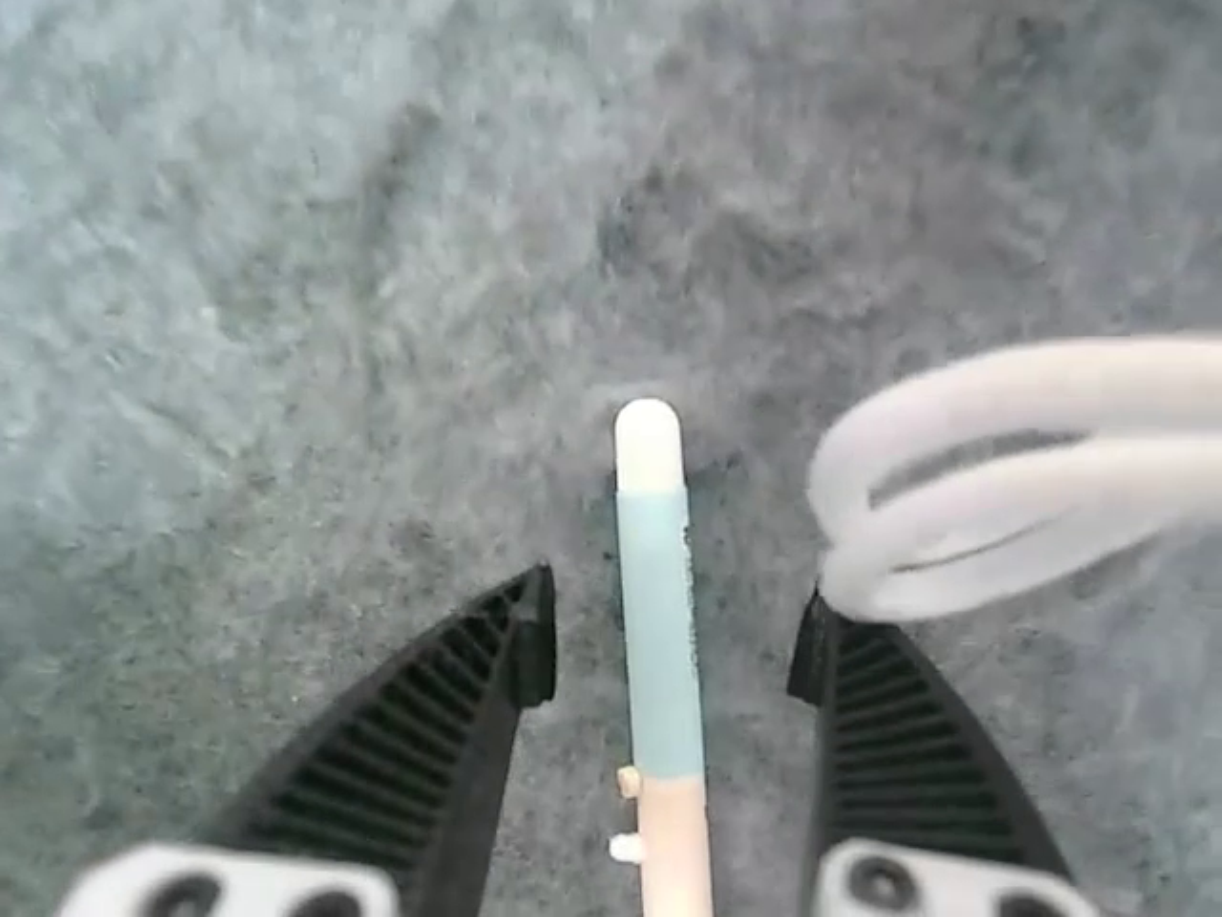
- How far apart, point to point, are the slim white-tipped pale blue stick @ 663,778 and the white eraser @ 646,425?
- It's about 6.0 centimetres.
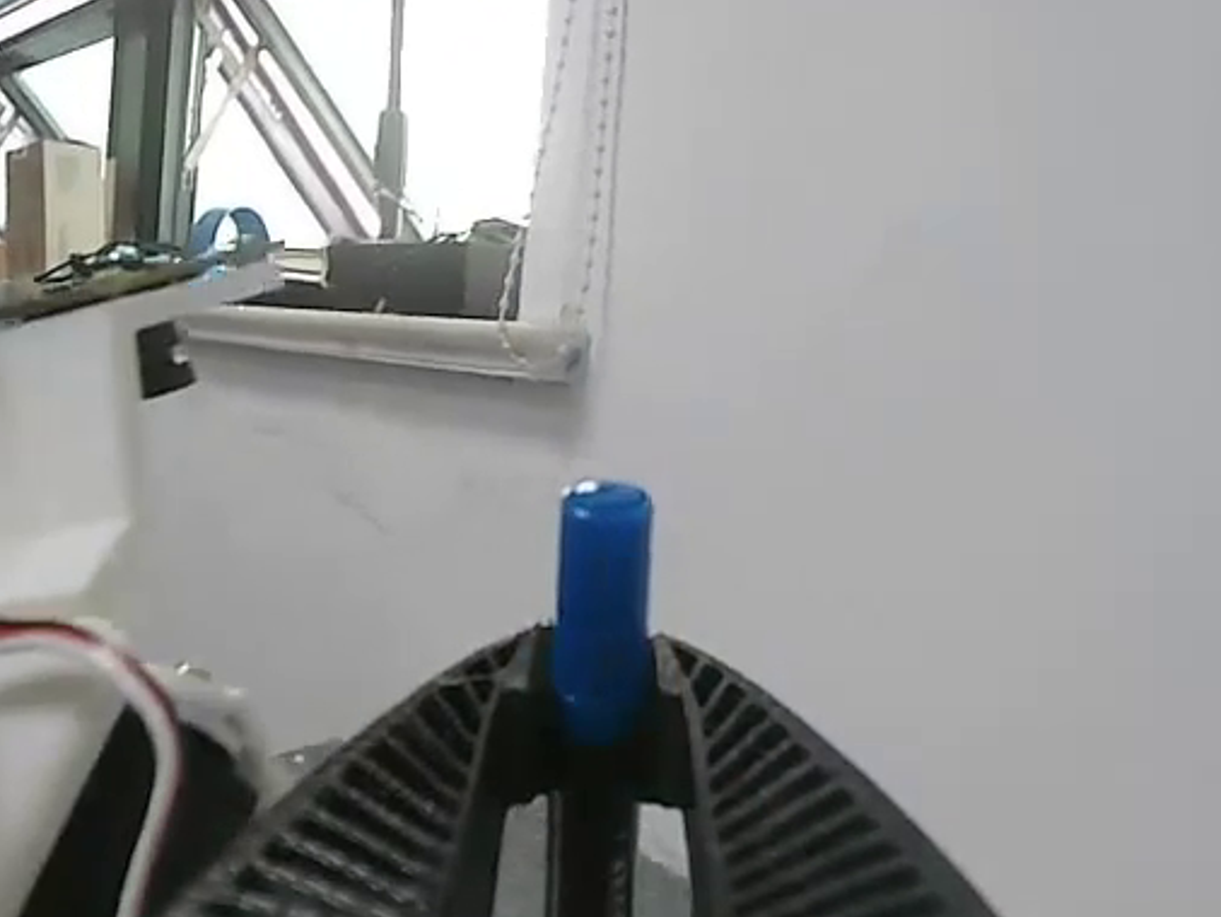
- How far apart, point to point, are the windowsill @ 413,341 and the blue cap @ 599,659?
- It's about 74.4 centimetres.
